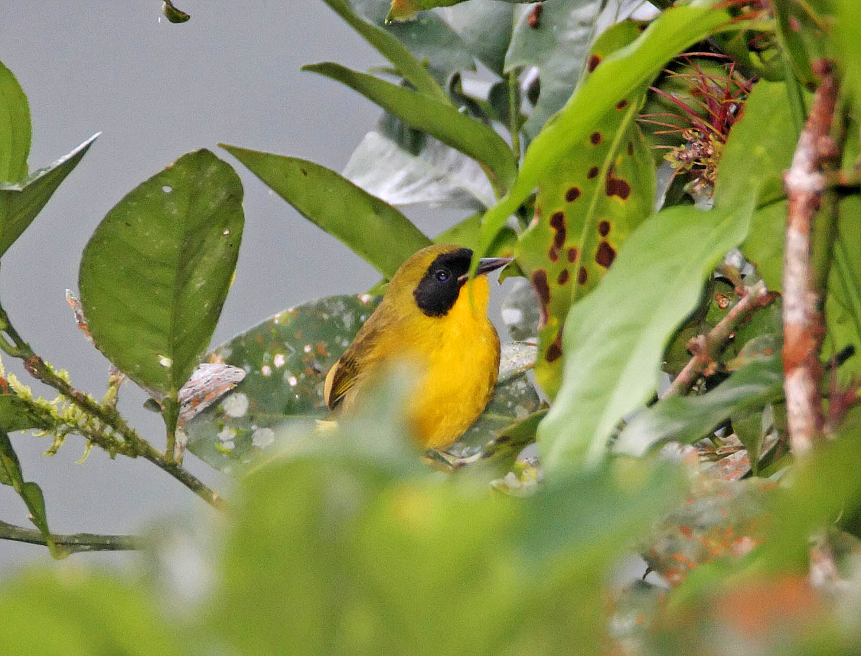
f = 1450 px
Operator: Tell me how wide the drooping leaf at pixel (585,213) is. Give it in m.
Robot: 0.031 meters
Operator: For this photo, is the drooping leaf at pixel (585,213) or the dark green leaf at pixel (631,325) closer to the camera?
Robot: the dark green leaf
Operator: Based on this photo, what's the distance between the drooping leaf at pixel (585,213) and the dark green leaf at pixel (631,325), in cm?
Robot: 10.8 centimeters
